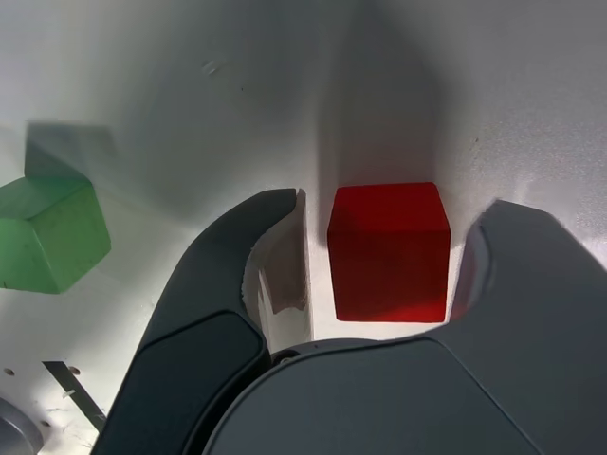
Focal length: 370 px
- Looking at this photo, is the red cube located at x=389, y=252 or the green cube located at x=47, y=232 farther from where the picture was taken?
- The green cube is deeper.
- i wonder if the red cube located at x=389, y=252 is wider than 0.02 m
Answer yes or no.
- yes
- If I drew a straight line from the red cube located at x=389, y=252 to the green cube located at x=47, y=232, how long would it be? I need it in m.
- Roughly 0.141 m in a straight line.
